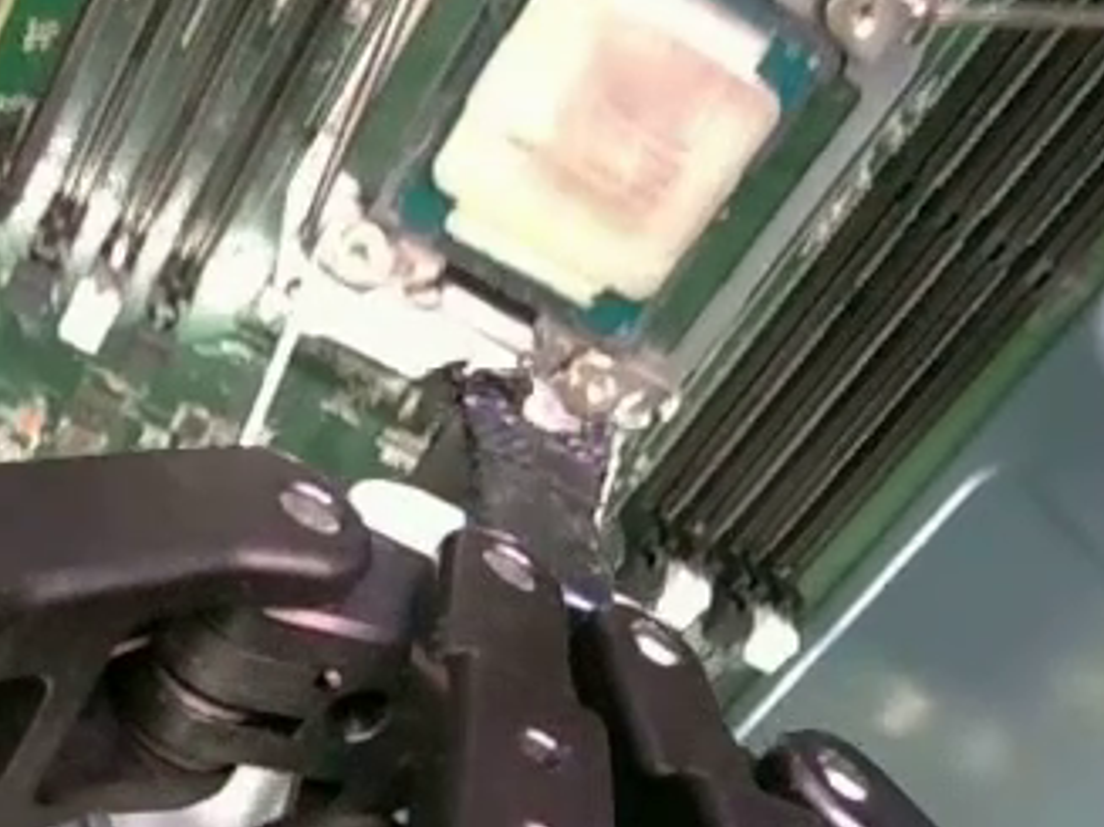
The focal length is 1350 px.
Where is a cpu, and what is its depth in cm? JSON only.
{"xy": [619, 113], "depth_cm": 20.1}
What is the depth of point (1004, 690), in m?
0.213
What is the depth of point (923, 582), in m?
0.241
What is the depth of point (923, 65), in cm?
20.6
